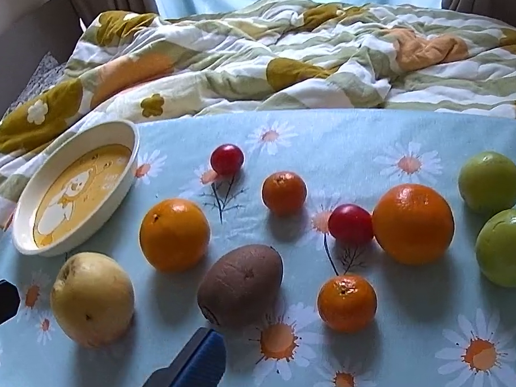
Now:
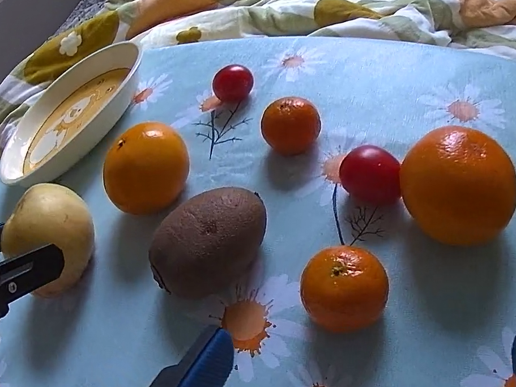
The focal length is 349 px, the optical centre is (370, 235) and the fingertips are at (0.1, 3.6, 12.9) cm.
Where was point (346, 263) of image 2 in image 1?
[347, 286]
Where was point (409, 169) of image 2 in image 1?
[378, 219]
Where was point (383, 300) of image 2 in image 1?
[374, 308]
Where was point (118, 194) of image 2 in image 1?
[157, 258]
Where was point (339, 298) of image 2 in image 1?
[345, 311]
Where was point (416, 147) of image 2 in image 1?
[380, 203]
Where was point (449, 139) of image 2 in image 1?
[402, 195]
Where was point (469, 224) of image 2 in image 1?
[424, 249]
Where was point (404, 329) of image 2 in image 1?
[390, 325]
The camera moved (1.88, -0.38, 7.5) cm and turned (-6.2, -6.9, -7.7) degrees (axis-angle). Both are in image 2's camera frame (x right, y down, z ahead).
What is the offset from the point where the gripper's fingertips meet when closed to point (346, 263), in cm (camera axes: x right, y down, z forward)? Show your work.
Match in image 1: (347, 286)
Lens distortion: small
Without the rotation = (347, 286) rotated by (6.2, 6.9, 7.7) degrees = (385, 247)
Shift in x = 385 − 346 = 39 px
Pixels from centre = 385 − 370 = 15 px
Depth = (focal length × move right − pixels from centre × move ahead) ÷ shift = (349 × 1.88 − 15 × 7.5) ÷ 39 = (656.12 − 112.5) ÷ 39 = 543.62 ÷ 39 = 13.9 cm
Right of the camera = (x − centre x) × depth ÷ focal length = (346 − 370) × 13.9 ÷ 349 = -1.0 cm
Down from the camera = (y − centre y) × depth ÷ focal length = (263 − 235) × 13.9 ÷ 349 = 1.1 cm
Offset = (right, down, depth) − fingertips = (-1.0, 1.1, 13.9) − (0.1, 3.6, 12.9) = (-1.1, -2.5, 1.0) cm
Between the fingers? no
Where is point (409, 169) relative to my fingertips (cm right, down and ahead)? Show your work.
Match in image 1: (378, 219)
Lens distortion: small
Without the rotation = (378, 219) rotated by (6.2, 6.9, 7.7) degrees = (425, 185)
Shift in x = 425 − 409 = 16 px
Pixels from centre = 425 − 370 = 55 px
Depth = (focal length × move right − pixels from centre × move ahead) ÷ shift = (349 × 1.88 − 55 × 7.5) ÷ 16 = (656.12 − 412.5) ÷ 16 = 243.62 ÷ 16 = 15.2 cm
Right of the camera = (x − centre x) × depth ÷ focal length = (409 − 370) × 15.2 ÷ 349 = 1.7 cm
Down from the camera = (y − centre y) × depth ÷ focal length = (169 − 235) × 15.2 ÷ 349 = -2.9 cm
Offset = (right, down, depth) − fingertips = (1.7, -2.9, 15.2) − (0.1, 3.6, 12.9) = (1.6, -6.5, 2.3) cm
Between the fingers? no
